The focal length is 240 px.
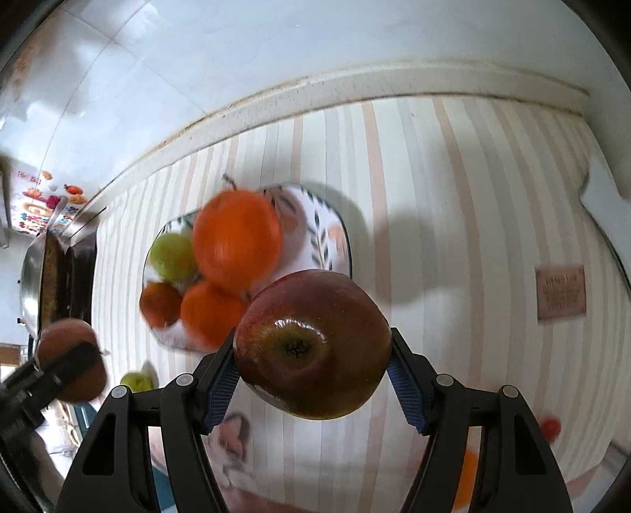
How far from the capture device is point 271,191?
217 millimetres

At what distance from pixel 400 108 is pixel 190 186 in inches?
11.50

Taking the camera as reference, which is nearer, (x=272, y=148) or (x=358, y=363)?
(x=358, y=363)

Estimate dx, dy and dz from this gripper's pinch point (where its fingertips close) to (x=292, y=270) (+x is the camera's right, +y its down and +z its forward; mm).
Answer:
(-20, -35, 88)

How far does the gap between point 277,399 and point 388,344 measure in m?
0.046

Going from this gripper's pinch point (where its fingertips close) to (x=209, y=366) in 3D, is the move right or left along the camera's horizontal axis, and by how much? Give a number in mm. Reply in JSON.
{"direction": "left", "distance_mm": 40}

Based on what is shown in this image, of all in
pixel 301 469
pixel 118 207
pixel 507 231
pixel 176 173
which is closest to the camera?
pixel 507 231

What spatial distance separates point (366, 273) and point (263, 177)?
156mm

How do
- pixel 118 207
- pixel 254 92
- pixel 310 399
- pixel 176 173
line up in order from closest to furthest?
pixel 310 399 < pixel 254 92 < pixel 176 173 < pixel 118 207

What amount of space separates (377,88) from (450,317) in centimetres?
24.7

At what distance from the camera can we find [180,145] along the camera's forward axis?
29.5 centimetres

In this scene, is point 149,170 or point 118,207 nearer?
point 149,170

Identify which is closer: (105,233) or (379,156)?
(379,156)

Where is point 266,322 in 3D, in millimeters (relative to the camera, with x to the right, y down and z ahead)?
(-16, 18, 78)

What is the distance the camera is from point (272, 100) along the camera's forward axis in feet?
0.767

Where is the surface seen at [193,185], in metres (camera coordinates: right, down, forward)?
(-0.171, -0.117, 0.302)

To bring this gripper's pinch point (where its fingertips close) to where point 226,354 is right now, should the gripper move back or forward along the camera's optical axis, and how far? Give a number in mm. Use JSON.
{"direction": "back", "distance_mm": 42}

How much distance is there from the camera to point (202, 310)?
18.8 centimetres

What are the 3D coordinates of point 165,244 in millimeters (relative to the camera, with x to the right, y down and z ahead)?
(-154, -25, 220)

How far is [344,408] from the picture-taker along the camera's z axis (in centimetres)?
7.8

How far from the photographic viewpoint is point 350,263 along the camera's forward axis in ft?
0.582

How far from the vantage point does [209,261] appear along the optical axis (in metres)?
0.171

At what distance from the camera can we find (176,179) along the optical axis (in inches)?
12.61

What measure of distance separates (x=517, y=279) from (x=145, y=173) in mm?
553

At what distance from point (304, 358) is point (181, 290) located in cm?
23.0

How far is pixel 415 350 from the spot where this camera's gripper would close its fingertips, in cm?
9.9

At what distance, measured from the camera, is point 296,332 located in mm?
74
